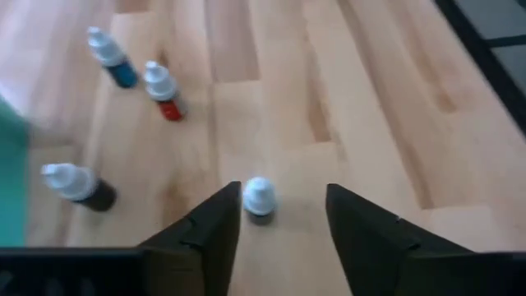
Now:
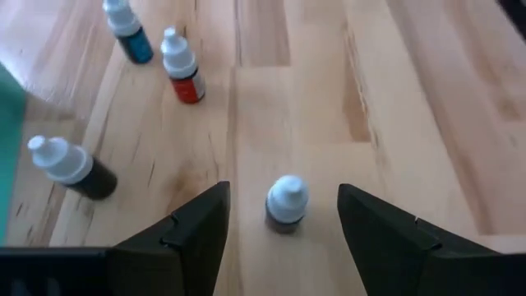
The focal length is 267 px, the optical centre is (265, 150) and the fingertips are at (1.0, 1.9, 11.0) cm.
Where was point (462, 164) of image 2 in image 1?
[407, 153]
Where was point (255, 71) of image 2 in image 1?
[229, 86]
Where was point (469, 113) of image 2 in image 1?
[414, 108]
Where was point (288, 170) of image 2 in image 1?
[263, 172]
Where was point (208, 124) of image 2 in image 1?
[191, 137]
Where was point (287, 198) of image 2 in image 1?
[258, 194]
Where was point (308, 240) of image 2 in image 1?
[283, 229]
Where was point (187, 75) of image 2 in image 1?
[169, 97]
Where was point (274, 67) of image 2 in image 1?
[246, 82]
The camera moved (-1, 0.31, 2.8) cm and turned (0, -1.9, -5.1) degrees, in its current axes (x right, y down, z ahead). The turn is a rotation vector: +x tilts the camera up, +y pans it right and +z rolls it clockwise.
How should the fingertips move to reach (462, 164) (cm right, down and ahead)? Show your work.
In image 1: (407, 153)
Lens distortion: small
Corrected for the turn = (407, 153) rotated by (0, 1.9, 5.1) degrees = (418, 166)
Parallax in x = 418 - 462 = -44 px
Pixels from centre = 418 - 265 = 153 px
Depth = (focal length * move right - pixels from centre * move ahead) / parallax = (267 * (-1) - 153 * 2.8) / (-44) = (-267 - 428.4) / (-44) = -695.4 / (-44) = 15.8 cm
Right of the camera = (x - centre x) * depth / focal length = (462 - 265) * 15.8 / 267 = 11.7 cm
Down from the camera = (y - centre y) * depth / focal length = (164 - 150) * 15.8 / 267 = 0.8 cm
Offset = (right, down, depth) - fingertips = (11.7, 0.8, 15.8) - (1.0, 1.9, 11.0) = (10.7, -1.1, 4.8) cm
Is that point where the fingertips would close? no
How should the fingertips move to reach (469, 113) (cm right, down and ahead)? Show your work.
In image 1: (414, 108)
Lens distortion: small
Corrected for the turn = (414, 108) rotated by (0, 1.9, 5.1) degrees = (429, 121)
Parallax in x = 429 - 469 = -40 px
Pixels from centre = 429 - 265 = 164 px
Depth = (focal length * move right - pixels from centre * move ahead) / parallax = (267 * (-1) - 164 * 2.8) / (-40) = (-267 - 459.2) / (-40) = -726.2 / (-40) = 18.2 cm
Right of the camera ≈ 14.2 cm
Down from the camera ≈ -2.6 cm
Offset = (right, down, depth) - fingertips = (14.2, -2.6, 18.2) - (1.0, 1.9, 11.0) = (13.2, -4.5, 7.2) cm
Is that point where the fingertips would close? no
